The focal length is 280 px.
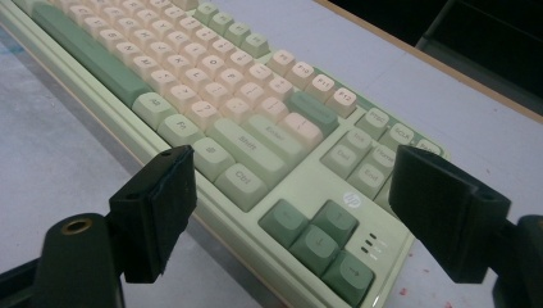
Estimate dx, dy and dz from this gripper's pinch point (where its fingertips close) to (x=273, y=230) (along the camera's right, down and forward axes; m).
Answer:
(-0.008, 0.029, 0.019)

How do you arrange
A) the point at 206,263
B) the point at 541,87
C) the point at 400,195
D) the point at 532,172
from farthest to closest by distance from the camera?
1. the point at 541,87
2. the point at 532,172
3. the point at 206,263
4. the point at 400,195

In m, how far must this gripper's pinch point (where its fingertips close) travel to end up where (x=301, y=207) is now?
0.040

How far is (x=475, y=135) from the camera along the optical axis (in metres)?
0.288

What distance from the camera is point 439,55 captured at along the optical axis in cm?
145.4

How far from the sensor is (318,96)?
0.201 meters

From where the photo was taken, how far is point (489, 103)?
0.346 meters

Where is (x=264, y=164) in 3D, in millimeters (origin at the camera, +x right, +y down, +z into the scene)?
(-3, 6, 149)

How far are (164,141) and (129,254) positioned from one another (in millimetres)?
96

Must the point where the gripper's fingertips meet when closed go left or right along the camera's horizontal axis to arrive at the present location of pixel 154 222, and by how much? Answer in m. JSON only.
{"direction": "left", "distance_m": 0.037}

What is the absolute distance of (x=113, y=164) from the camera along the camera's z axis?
0.160 meters

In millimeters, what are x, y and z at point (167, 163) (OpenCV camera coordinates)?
(-30, 3, 81)

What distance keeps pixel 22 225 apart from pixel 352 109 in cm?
19.9

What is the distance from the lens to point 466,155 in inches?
10.20

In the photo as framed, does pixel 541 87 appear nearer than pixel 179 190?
No

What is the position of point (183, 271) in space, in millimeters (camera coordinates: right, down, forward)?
(-42, 56, 133)

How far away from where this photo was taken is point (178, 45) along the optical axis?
205 millimetres

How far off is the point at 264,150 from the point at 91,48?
0.134m

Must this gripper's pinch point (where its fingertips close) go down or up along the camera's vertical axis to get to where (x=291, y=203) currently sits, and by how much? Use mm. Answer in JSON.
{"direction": "down", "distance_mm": 19}

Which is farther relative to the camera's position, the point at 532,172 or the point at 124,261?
the point at 532,172

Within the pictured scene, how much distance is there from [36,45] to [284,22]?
0.858 ft

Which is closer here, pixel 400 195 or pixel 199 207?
pixel 400 195

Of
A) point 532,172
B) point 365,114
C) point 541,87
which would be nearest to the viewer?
point 365,114

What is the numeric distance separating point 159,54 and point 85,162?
0.086 meters

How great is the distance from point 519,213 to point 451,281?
0.114 metres

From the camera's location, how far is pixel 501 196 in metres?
0.066

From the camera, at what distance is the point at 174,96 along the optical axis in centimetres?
16.7
